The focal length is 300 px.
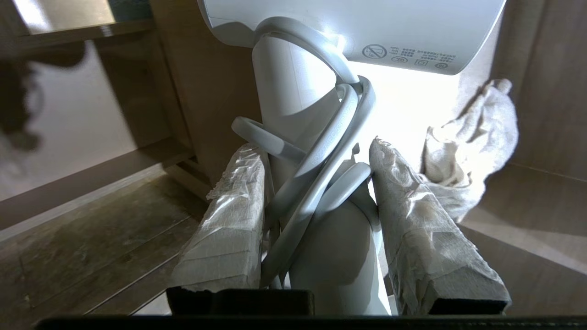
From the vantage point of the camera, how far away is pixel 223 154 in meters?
0.477
